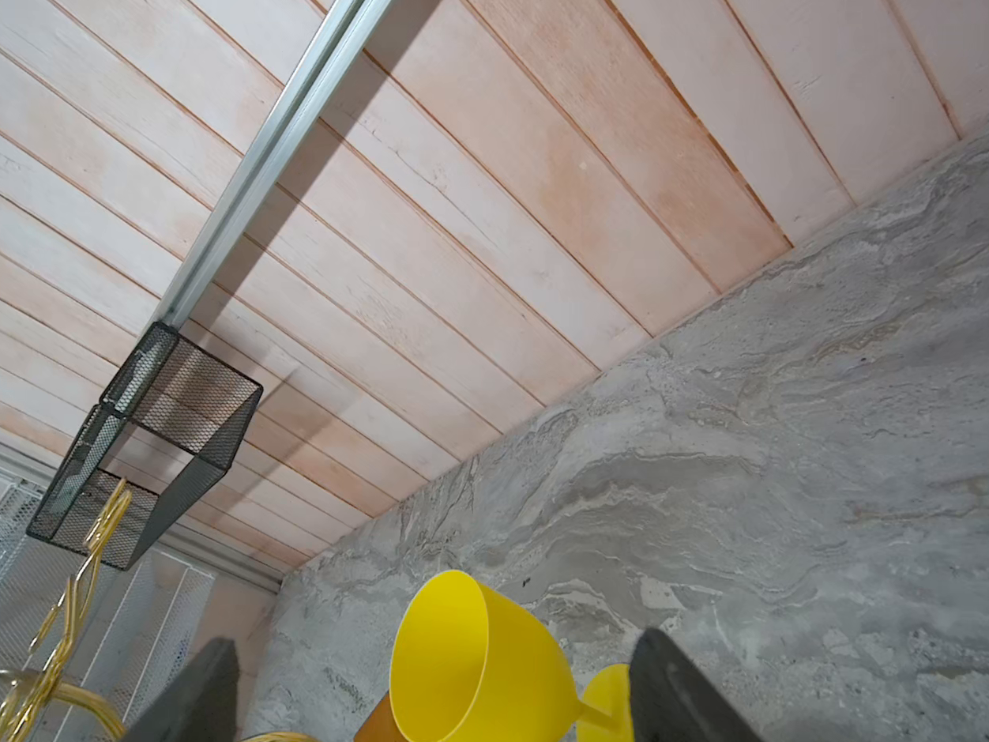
[request] Suppose you drive the end effector forward by 0.05 m. Would you still come up short of the yellow cup? Return a boolean.
[reply] true
[request] I need to line up with the yellow cup. How far sideways? Use m. Round it. Number only. Count right as positive.
[reply] +0.03
